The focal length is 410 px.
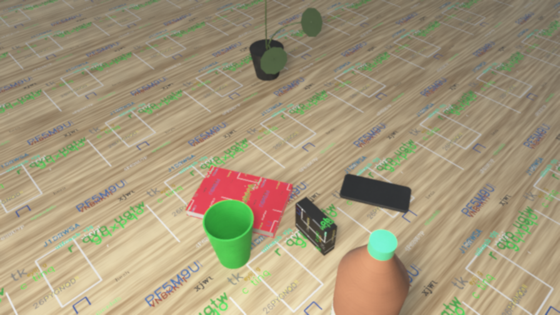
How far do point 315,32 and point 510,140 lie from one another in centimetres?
56.1

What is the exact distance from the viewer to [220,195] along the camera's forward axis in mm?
877

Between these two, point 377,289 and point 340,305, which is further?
point 340,305

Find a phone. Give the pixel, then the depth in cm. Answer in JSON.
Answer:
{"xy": [375, 193], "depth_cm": 88.6}

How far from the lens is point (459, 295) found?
72.8cm

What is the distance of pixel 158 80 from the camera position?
1.214m

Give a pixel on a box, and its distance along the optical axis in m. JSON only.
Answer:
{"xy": [315, 225], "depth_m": 0.756}

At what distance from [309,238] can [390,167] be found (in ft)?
0.921

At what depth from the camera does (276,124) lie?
106.5 centimetres

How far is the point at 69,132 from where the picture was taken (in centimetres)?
106.0

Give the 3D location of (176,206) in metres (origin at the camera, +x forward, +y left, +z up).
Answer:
(0.882, 0.222, -0.105)

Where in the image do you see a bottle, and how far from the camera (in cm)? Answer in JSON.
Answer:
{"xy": [371, 279], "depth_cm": 46.4}

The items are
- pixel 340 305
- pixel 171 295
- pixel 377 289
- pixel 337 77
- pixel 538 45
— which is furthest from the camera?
pixel 538 45

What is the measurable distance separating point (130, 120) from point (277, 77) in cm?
43.3

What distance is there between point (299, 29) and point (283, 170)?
2.195 feet

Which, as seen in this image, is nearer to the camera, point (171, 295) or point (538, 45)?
point (171, 295)

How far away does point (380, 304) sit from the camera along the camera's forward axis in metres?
0.471

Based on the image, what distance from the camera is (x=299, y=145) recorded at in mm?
1008

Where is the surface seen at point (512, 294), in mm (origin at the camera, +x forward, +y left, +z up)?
(729, -413, -243)

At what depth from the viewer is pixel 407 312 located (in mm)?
709

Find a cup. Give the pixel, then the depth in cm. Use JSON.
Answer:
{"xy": [229, 227], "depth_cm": 78.6}
